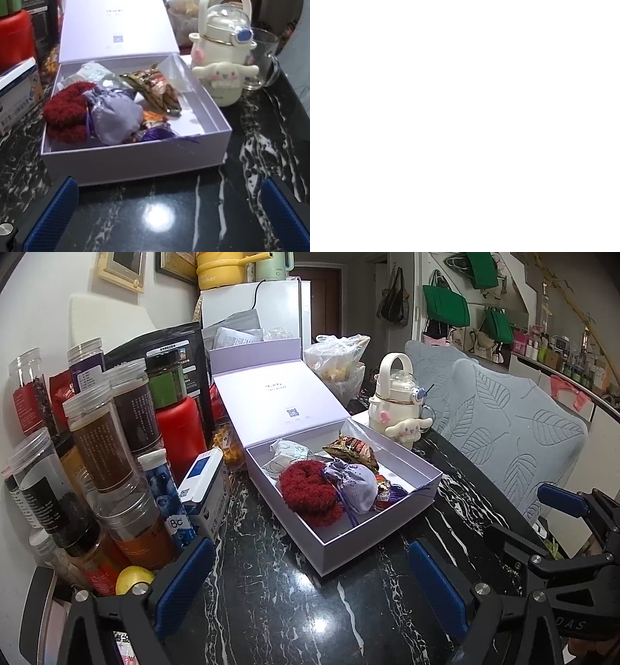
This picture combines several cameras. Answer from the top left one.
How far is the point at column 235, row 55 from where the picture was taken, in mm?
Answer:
339 millimeters.
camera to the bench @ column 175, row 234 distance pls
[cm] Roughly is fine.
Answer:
24 centimeters.
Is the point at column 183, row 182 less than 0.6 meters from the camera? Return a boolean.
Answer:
True
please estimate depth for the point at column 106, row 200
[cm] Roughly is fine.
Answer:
27 centimeters.
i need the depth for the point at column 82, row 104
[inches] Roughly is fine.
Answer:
12 inches.
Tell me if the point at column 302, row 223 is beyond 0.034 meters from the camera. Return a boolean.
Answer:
True
